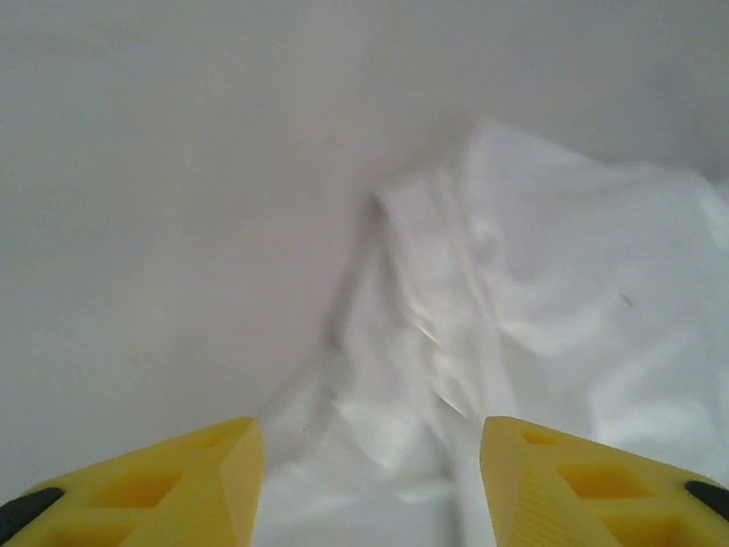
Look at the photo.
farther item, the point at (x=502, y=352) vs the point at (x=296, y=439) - the point at (x=502, y=352)
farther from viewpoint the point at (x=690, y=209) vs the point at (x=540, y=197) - the point at (x=690, y=209)
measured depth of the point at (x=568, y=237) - 309 mm
